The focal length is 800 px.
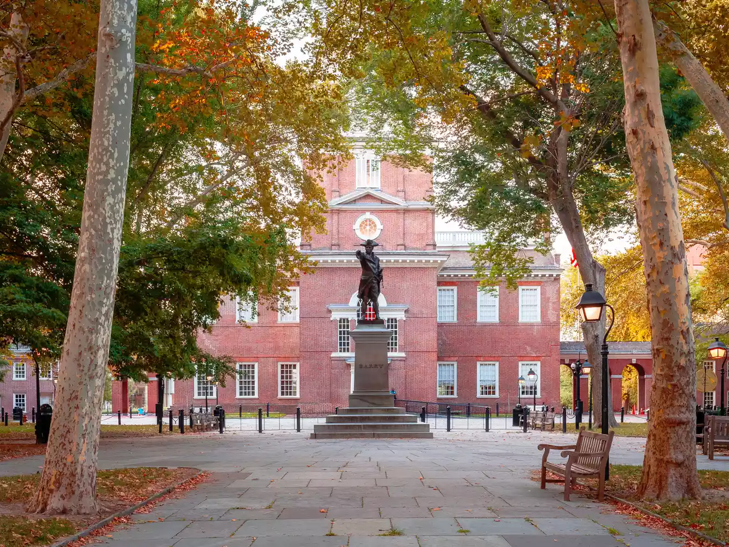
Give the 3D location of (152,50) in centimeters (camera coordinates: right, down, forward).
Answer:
(-438, -460, 1662)

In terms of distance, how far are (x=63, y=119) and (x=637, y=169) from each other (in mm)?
15964

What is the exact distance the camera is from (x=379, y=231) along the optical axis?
4340cm

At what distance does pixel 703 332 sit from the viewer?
36952mm

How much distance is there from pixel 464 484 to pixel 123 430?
1974cm

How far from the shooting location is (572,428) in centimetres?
2852

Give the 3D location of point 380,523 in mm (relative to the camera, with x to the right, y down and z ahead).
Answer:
(161, 2450, 7863)

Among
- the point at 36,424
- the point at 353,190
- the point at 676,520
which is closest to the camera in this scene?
the point at 676,520

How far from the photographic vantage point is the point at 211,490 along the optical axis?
34.5ft

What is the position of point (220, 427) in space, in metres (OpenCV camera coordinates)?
(-4.90, 5.23, 27.29)

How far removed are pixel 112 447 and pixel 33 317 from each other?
413cm

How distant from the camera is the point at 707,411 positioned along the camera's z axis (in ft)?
83.8

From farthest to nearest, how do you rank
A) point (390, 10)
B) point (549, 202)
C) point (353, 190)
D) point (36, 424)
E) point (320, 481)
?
point (353, 190) → point (549, 202) → point (36, 424) → point (390, 10) → point (320, 481)

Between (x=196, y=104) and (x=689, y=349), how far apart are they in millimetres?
10745

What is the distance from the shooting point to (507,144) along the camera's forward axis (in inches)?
902

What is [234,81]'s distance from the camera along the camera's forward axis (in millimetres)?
22128

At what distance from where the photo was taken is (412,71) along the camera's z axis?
15.7 m

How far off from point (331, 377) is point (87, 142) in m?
27.0

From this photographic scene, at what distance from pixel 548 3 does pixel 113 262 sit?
14035 millimetres

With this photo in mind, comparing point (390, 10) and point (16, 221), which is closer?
point (390, 10)

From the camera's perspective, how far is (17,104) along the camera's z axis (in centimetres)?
1256

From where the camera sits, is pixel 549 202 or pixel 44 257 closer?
pixel 44 257

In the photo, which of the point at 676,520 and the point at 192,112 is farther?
the point at 192,112
